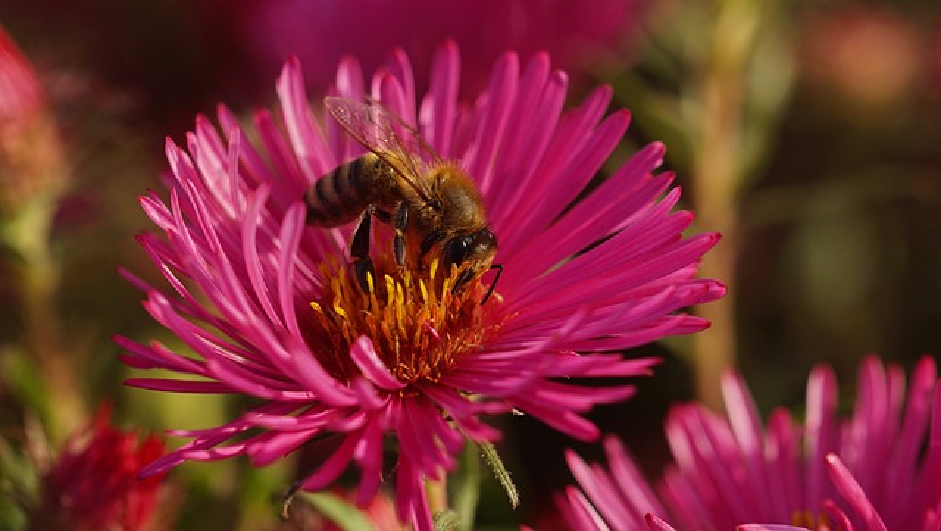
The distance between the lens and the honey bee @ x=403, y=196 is 12 cm.
